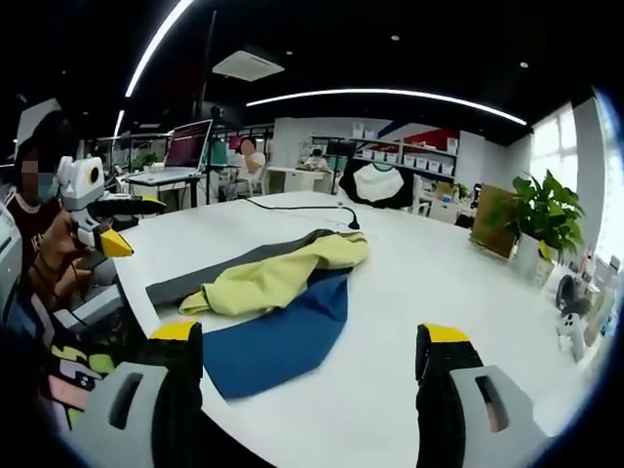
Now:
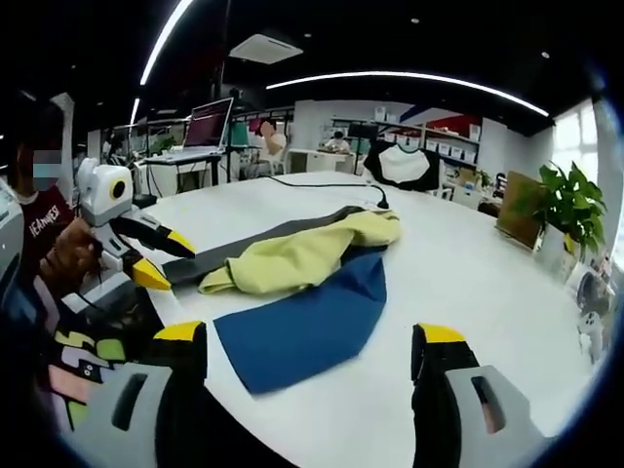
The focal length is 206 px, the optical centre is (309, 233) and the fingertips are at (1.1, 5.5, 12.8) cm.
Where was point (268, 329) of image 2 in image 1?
[239, 346]
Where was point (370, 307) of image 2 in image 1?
[332, 327]
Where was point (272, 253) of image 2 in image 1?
[243, 279]
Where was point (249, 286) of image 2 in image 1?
[222, 308]
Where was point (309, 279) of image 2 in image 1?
[275, 302]
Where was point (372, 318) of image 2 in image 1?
[333, 336]
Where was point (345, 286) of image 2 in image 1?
[309, 307]
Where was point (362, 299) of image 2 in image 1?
[324, 319]
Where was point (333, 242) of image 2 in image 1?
[299, 267]
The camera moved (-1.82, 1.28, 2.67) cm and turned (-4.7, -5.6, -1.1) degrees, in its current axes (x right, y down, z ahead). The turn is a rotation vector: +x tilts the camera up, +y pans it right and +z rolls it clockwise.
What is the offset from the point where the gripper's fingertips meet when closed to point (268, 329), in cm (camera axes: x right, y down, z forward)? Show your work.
Same point in image 1: (239, 346)
Lens distortion: too large to triangulate
Estimated depth ≈ 17.2 cm
Right of the camera ≈ -3.7 cm
Down from the camera ≈ 8.8 cm
Offset = (right, down, depth) - fingertips = (-3.7, 8.8, 17.2) - (1.1, 5.5, 12.8) = (-4.8, 3.3, 4.4) cm
Is that point where the fingertips would close? no
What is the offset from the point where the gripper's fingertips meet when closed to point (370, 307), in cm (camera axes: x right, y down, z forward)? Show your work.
Same point in image 1: (332, 327)
Lens distortion: too large to triangulate
Estimated depth ≈ 20.1 cm
Right of the camera ≈ 6.5 cm
Down from the camera ≈ 7.8 cm
Offset = (right, down, depth) - fingertips = (6.5, 7.8, 20.1) - (1.1, 5.5, 12.8) = (5.4, 2.3, 7.3) cm
Is that point where the fingertips would close? no
